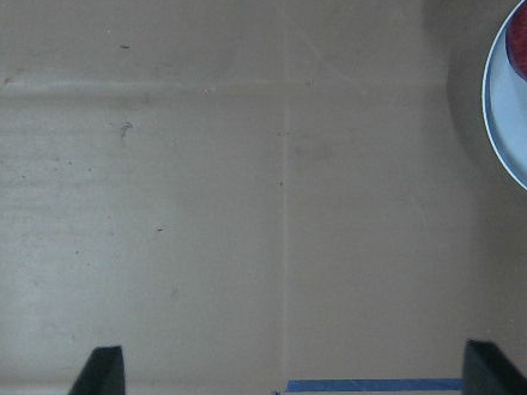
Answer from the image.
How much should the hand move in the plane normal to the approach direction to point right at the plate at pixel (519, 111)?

The gripper should go 18.7 cm right and 6.6 cm up.

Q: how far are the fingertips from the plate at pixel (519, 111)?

32.9 cm away.

